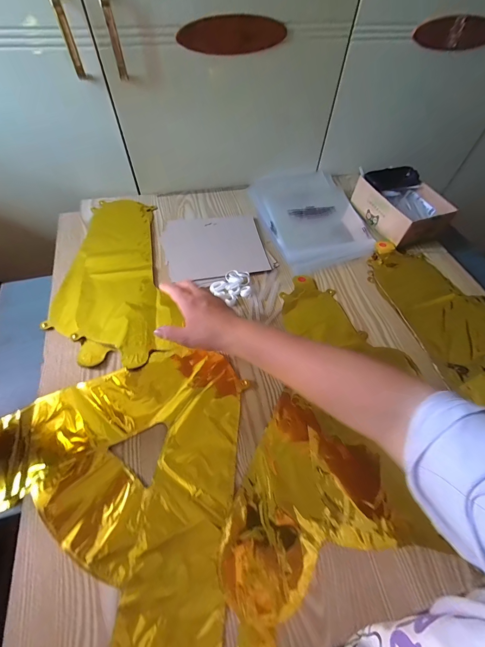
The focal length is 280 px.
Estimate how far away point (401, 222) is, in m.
0.587
